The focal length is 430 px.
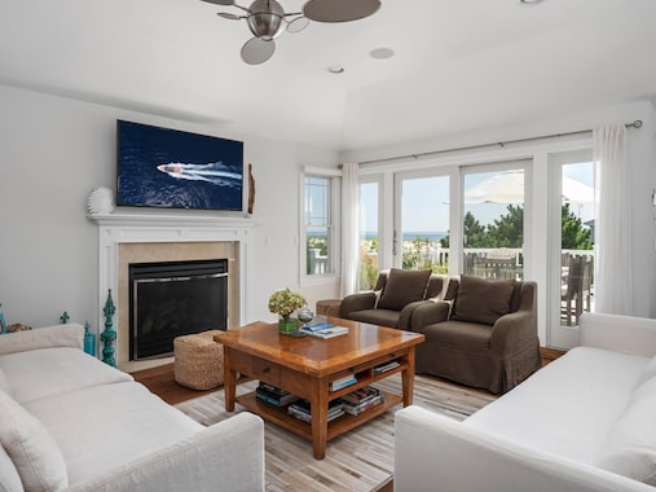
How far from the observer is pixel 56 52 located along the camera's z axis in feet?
10.2

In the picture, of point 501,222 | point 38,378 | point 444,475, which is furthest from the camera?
point 501,222

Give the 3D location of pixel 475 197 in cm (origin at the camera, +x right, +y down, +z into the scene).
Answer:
(174, -57, 505)

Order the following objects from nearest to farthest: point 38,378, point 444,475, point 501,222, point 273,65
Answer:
point 444,475
point 38,378
point 273,65
point 501,222

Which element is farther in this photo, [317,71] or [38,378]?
[317,71]

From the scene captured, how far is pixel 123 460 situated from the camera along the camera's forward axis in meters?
1.51

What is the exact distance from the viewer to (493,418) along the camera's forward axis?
1906 millimetres

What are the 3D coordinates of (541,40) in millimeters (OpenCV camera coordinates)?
(1609, -1547, 3226)

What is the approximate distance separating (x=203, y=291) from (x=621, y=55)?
14.1 feet

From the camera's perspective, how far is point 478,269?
5065 millimetres

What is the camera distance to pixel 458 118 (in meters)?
4.66

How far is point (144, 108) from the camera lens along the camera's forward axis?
407 centimetres

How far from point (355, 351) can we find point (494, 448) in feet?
4.48

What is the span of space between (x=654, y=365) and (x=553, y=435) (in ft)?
2.23

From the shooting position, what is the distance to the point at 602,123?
410 centimetres

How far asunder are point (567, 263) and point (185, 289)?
3.98 m

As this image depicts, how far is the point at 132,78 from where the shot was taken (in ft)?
11.7

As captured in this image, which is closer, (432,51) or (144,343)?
(432,51)

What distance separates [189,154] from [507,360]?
3.52m

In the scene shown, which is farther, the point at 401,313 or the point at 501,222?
the point at 501,222

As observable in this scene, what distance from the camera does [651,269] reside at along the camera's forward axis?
3.92m

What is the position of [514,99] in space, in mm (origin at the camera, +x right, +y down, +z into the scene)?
(1804, -1424, 4147)

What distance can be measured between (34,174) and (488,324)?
4.08 meters
